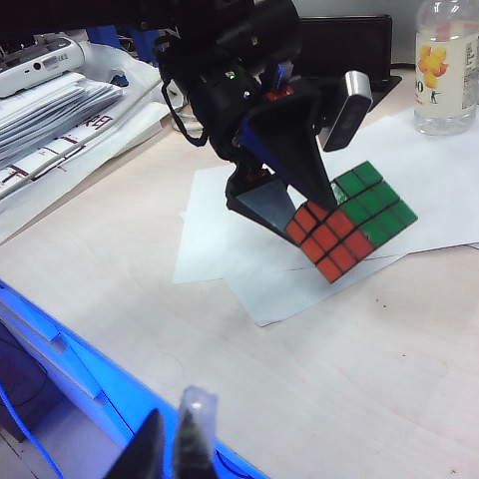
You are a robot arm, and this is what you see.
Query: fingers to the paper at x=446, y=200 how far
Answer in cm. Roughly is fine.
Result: 43 centimeters.
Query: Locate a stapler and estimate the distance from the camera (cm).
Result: No stapler visible.
